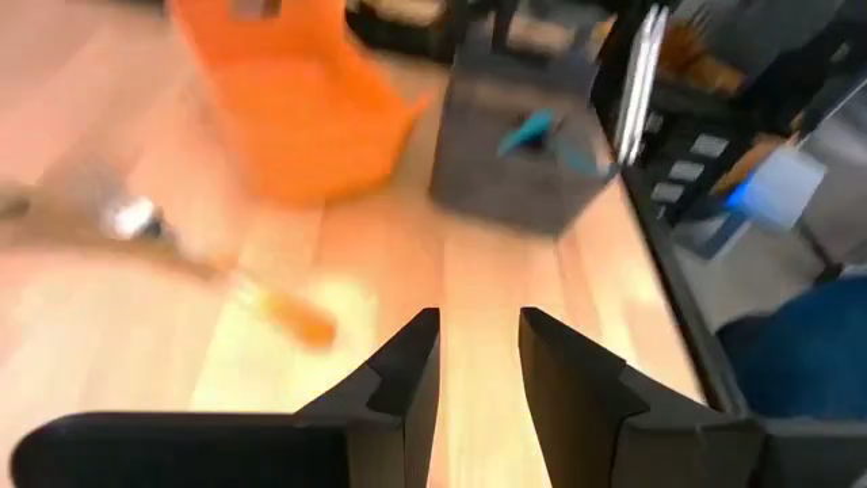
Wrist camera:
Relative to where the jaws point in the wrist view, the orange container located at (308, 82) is 6 cm up.
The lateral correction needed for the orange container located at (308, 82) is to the left.
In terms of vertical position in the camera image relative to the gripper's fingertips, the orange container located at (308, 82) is further up.
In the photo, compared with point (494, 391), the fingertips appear higher.
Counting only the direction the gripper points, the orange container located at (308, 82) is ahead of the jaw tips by 36 cm.
